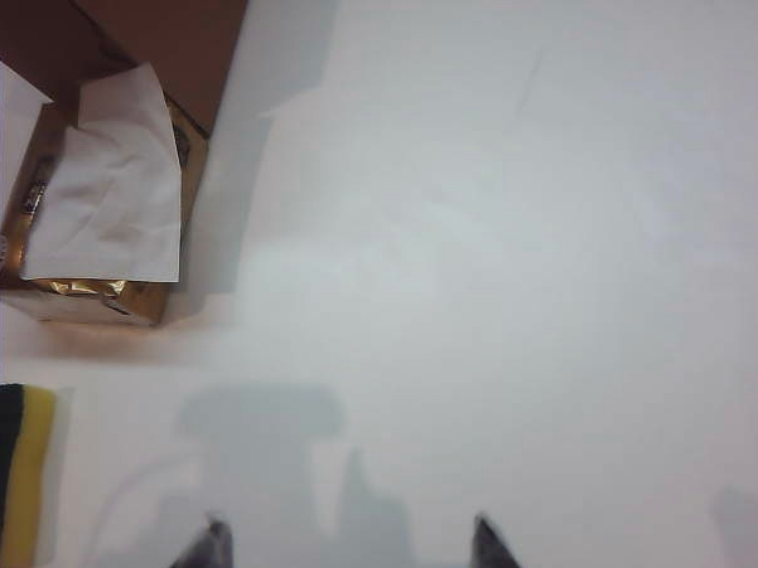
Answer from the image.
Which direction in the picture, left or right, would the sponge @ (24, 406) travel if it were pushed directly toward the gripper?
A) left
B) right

B)

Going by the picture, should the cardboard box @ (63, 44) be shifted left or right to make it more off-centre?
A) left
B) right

A)

